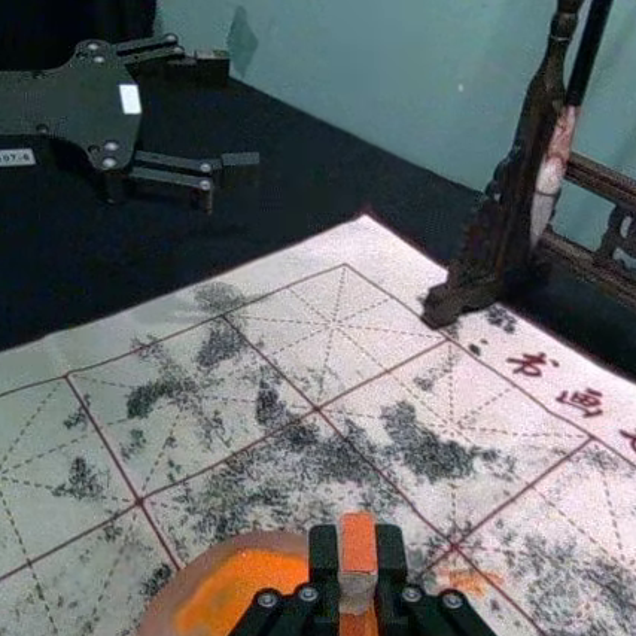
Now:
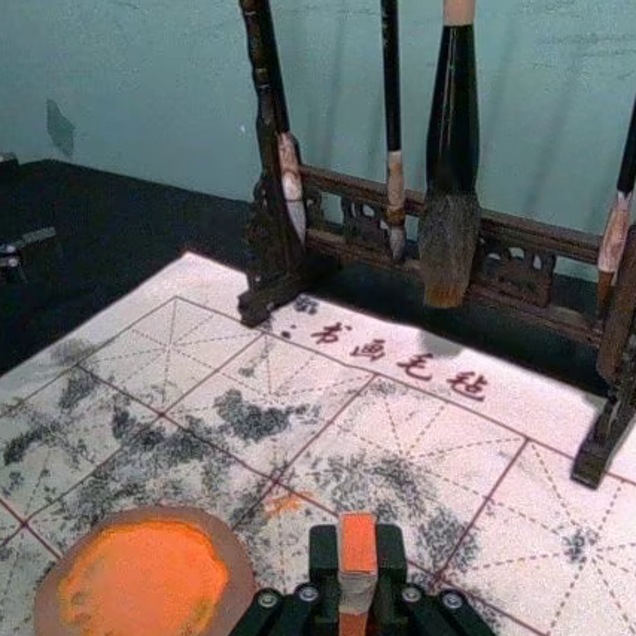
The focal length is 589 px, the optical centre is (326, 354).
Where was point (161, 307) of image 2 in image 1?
[327, 273]
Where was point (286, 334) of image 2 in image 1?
[475, 349]
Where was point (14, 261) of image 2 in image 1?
[206, 184]
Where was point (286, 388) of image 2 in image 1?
[473, 420]
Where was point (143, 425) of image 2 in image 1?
[293, 416]
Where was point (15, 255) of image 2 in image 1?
[209, 177]
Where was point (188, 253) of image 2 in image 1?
[365, 216]
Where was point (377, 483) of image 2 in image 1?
[590, 593]
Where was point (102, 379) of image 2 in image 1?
[249, 341]
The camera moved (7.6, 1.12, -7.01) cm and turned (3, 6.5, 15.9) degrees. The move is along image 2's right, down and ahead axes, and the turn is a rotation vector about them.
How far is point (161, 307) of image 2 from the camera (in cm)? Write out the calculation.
Same point in image 1: (327, 273)
Lens distortion: small
Corrected for the turn = (327, 273) rotated by (-3, -6.5, -15.9) degrees = (243, 315)
Disparity in x = 243 - 161 = 82 px
Pixels from centre = 243 - 326 = -83 px
Depth = (focal length * move right - pixels from centre * move ahead) / disparity = (589 * 7.6 - (-83) * (-7.01)) / 82 = (4476.4 - 581.83) / 82 = 3894.57 / 82 = 47.5 cm
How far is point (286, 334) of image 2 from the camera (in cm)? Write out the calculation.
Same point in image 1: (475, 349)
Lens distortion: small
Corrected for the turn = (475, 349) rotated by (-3, -6.5, -15.9) degrees = (404, 349)
Disparity in x = 404 - 286 = 118 px
Pixels from centre = 404 - 326 = 78 px
Depth = (focal length * move right - pixels from centre * move ahead) / disparity = (589 * 7.6 - 78 * (-7.01)) / 118 = (4476.4 - (-546.78)) / 118 = 5023.18 / 118 = 42.6 cm
